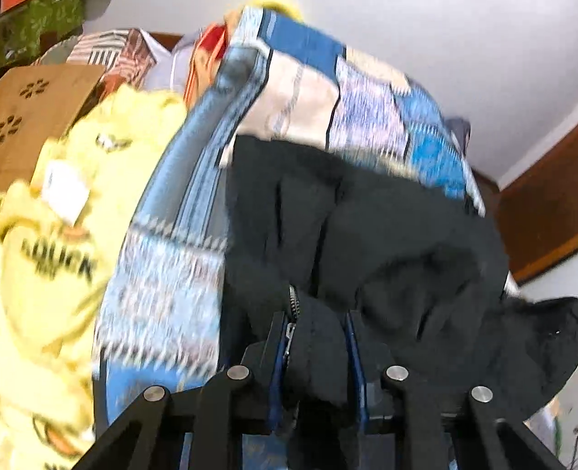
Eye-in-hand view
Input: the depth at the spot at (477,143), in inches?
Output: About 62.2 inches
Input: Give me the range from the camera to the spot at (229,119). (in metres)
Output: About 0.456 metres
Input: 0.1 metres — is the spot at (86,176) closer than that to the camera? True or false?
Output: False
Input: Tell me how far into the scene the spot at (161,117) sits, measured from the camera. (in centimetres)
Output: About 37.1 centimetres
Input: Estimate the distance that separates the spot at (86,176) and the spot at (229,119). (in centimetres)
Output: About 27.3 centimetres
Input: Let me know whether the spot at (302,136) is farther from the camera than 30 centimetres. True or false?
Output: True
